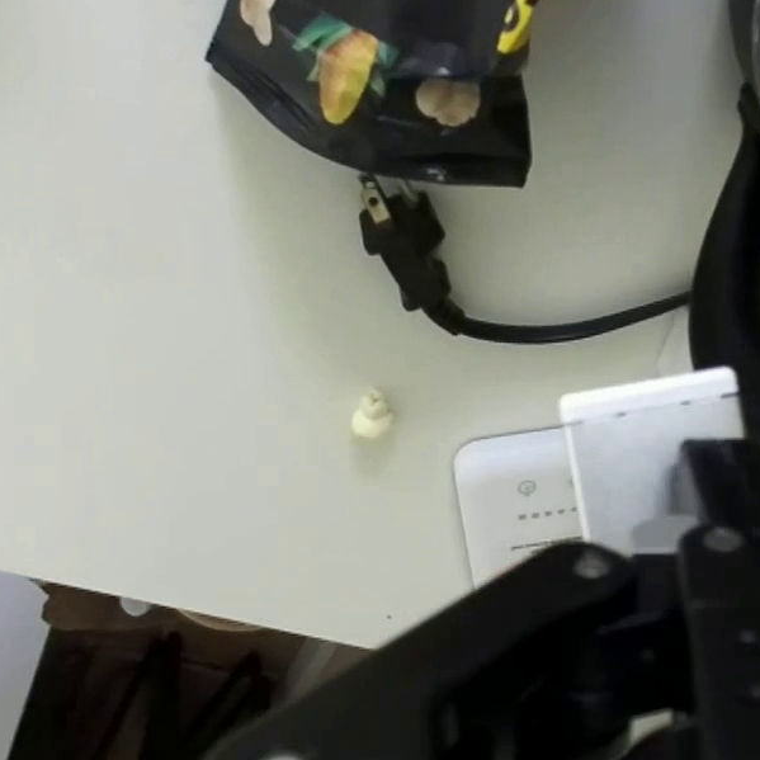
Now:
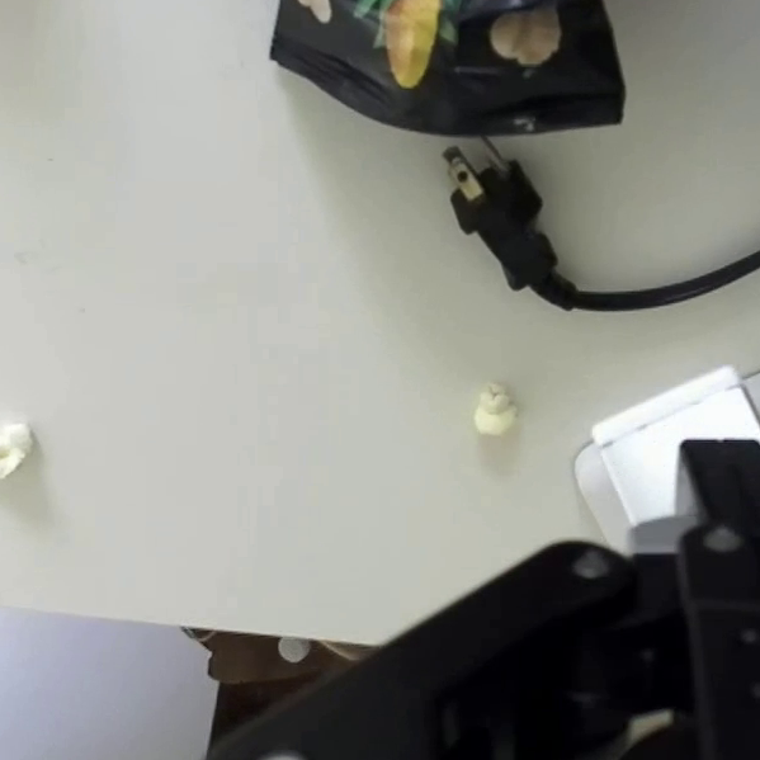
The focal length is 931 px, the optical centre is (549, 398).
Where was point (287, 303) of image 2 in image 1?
[186, 288]
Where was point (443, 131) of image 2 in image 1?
[361, 167]
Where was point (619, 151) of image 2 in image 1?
[520, 203]
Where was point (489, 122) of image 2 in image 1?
[404, 166]
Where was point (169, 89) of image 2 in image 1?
[100, 72]
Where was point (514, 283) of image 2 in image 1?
[407, 304]
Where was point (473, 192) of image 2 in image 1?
[381, 215]
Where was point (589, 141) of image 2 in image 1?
[493, 193]
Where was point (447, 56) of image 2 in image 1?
[373, 105]
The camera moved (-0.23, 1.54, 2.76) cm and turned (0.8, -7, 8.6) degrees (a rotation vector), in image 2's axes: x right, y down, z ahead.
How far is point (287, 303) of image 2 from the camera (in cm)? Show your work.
Match in image 1: (186, 288)
Lens distortion: small
Without the rotation = (186, 288) rotated by (-0.8, 7, -8.6) degrees = (301, 350)
Parallax in y = 350 - 303 = 47 px
Pixels from centre = 350 - 398 = -48 px
Depth = (focal length · move down - pixels from centre · move ahead) / parallax = (931 · 1.54 - (-48) · 2.76) / 47 = (1433.74 - (-132.48)) / 47 = 1566.22 / 47 = 33.3 cm
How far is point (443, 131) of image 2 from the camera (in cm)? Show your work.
Match in image 1: (361, 167)
Lens distortion: small
Without the rotation = (361, 167) rotated by (-0.8, 7, -8.6) degrees = (447, 207)
Parallax in y = 207 - 131 = 76 px
Pixels from centre = 207 - 398 = -191 px
Depth = (focal length · move down - pixels from centre · move ahead) / parallax = (931 · 1.54 - (-191) · 2.76) / 76 = (1433.74 - (-527.16)) / 76 = 1960.9 / 76 = 25.8 cm
